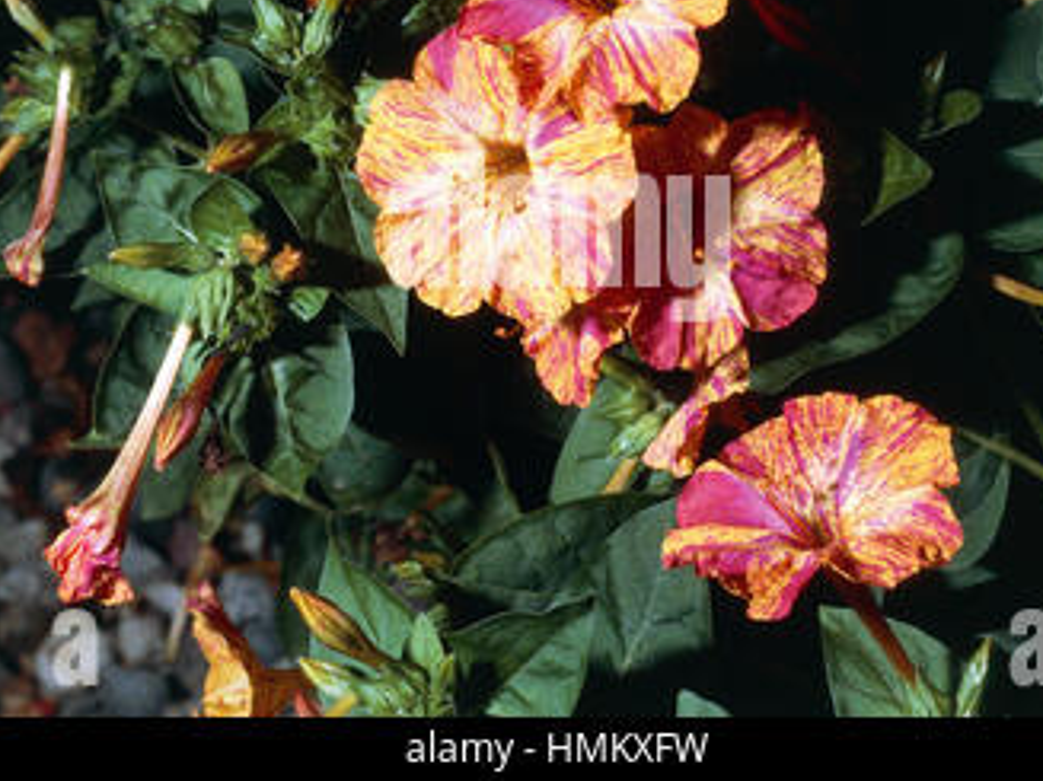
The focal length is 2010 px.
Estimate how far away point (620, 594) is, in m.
0.26
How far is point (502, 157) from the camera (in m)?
0.23
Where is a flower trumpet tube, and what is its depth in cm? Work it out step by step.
Pixel: (113, 502)
Endpoints: (74, 600), (186, 323)
Size in the image = sqrt((186 - 74)**2 + (600 - 323)**2) = 299 px
Physical size ~ 3.6 cm
Distance from the camera = focal length * physical size / size in the image = 2010 * 3.6 / 299 = 24.2 cm
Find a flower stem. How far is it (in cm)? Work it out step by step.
Pixel: (875, 626)
Endpoints: (837, 575), (917, 680)
Size in the image = sqrt((917 - 837)**2 + (680 - 575)**2) = 132 px
Physical size ~ 1.5 cm
Distance from the camera = focal length * physical size / size in the image = 2010 * 1.5 / 132 = 22.8 cm
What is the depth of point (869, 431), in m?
0.23
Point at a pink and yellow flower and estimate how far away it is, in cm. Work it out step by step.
Pixel: (821, 502)
Endpoints: (665, 546), (955, 460)
Size in the image = sqrt((955 - 665)**2 + (546 - 460)**2) = 302 px
Physical size ~ 3.5 cm
Distance from the camera = focal length * physical size / size in the image = 2010 * 3.5 / 302 = 23.3 cm
